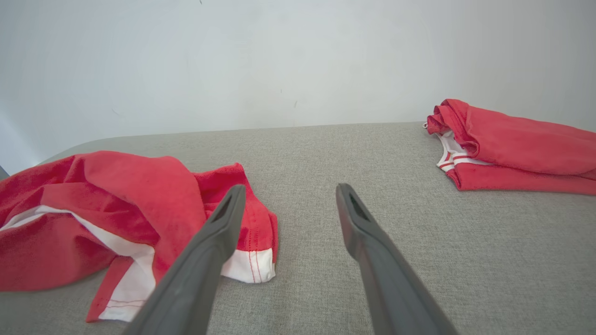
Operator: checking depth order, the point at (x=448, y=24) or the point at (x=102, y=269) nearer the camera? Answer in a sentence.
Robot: The point at (x=102, y=269) is closer to the camera.
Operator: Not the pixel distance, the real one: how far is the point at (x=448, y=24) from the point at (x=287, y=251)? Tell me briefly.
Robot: Just about 549 millimeters.
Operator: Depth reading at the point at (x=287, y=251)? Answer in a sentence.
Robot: It's 196 millimeters away.
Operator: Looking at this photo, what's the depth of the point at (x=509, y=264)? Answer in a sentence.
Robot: The depth is 167 millimeters.
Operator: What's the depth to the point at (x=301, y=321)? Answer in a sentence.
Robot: I'd estimate 155 millimeters.
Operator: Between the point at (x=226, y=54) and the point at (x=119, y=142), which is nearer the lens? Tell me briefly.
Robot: The point at (x=119, y=142).
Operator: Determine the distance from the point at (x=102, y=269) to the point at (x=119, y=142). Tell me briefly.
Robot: About 367 millimeters.
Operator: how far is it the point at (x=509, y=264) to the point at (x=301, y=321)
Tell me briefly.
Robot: Somewhere around 163 millimeters.
